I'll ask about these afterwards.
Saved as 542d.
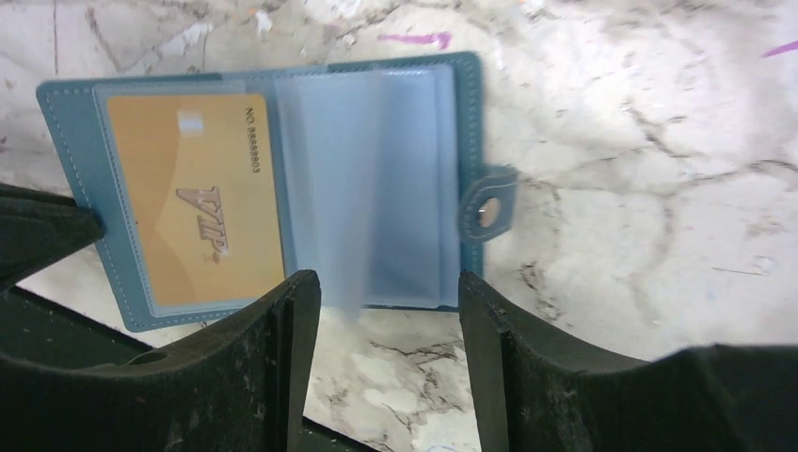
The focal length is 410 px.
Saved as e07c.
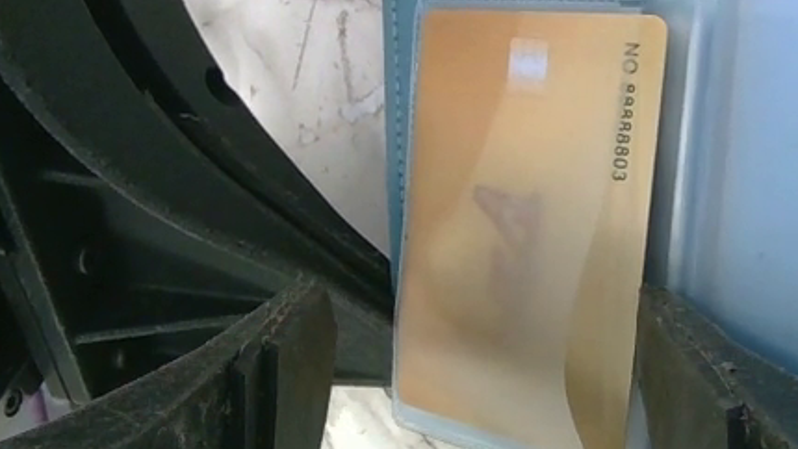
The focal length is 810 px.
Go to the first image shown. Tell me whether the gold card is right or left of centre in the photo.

Left.

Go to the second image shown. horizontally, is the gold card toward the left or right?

Right.

